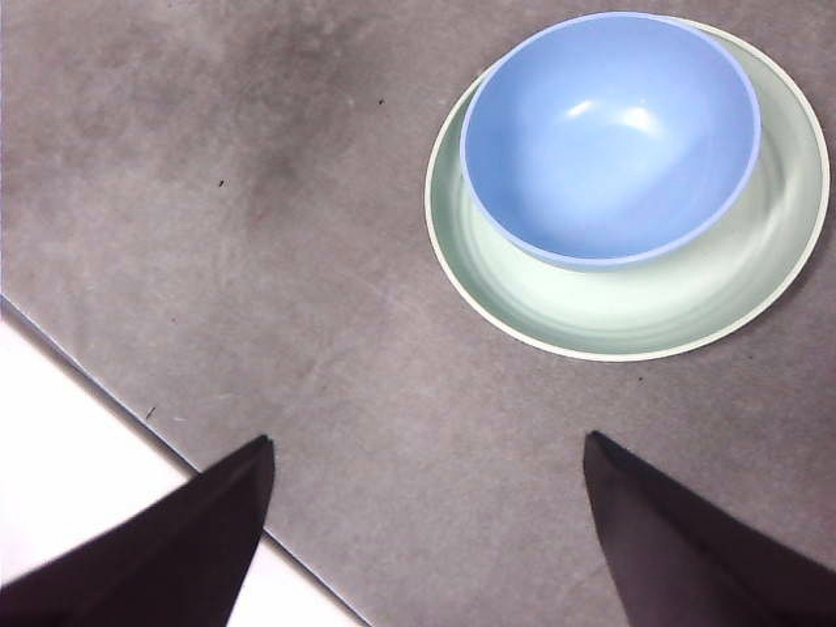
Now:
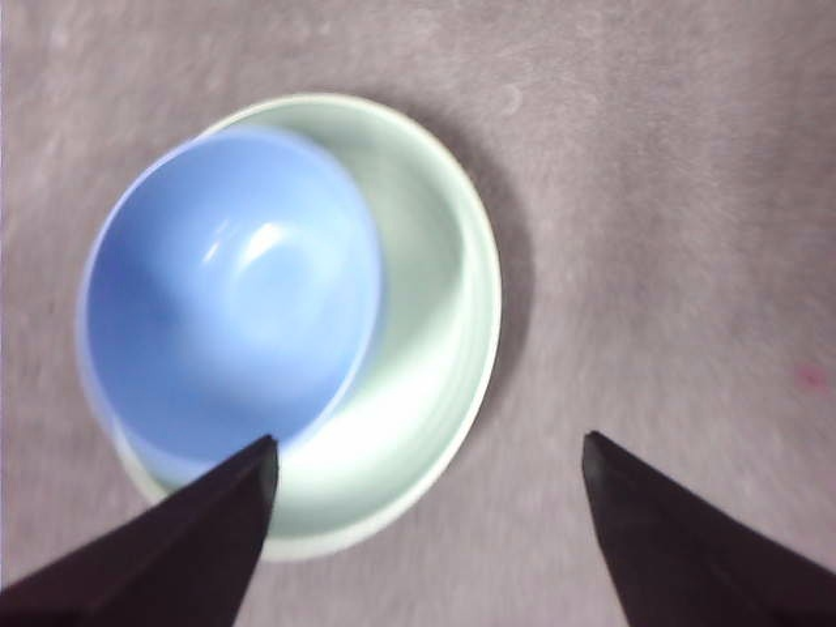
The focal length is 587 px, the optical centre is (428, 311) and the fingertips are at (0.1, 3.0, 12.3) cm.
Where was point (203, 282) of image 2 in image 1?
[547, 130]
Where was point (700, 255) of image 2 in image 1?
out of view
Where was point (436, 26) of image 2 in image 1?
[821, 22]
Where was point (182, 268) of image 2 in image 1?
[539, 113]
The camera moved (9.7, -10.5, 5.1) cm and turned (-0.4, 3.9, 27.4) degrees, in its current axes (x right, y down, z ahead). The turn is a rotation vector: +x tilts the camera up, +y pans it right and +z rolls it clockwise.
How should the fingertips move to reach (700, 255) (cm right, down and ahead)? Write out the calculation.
Match in image 1: out of view, so can't triangulate
Depth by eye ≈ 24.1 cm
Right of the camera = (x - centre x) * depth / focal length = (700 - 428) * 24.1 / 587 = 11.2 cm
Down from the camera = (y - centre y) * depth / focal length = (255 - 311) * 24.1 / 587 = -2.3 cm
Offset = (right, down, depth) - fingertips = (11.2, -2.3, 24.1) - (0.1, 3.0, 12.3) = (11.1, -5.3, 11.8) cm
Would closing now pinch that exact spot? no
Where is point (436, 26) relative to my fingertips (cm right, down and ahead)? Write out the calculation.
Match in image 1: (821, 22)
Lens distortion: small
Without the rotation = (821, 22) rotated by (0.4, -3.9, -27.4) degrees = (599, -109)
Parallax in x = 599 - 436 = 163 px
Pixels from centre = 599 - 428 = 171 px
Depth = (focal length * move right - pixels from centre * move ahead) / parallax = (587 * 9.7 - 171 * 5.1) / 163 = (5693.9 - 872.1) / 163 = 4821.8 / 163 = 29.6 cm
Right of the camera = (x - centre x) * depth / focal length = (436 - 428) * 29.6 / 587 = 0.4 cm
Down from the camera = (y - centre y) * depth / focal length = (26 - 311) * 29.6 / 587 = -14.4 cm
Offset = (right, down, depth) - fingertips = (0.4, -14.4, 29.6) - (0.1, 3.0, 12.3) = (0.3, -17.4, 17.3) cm
Would closing now pinch that exact spot? no
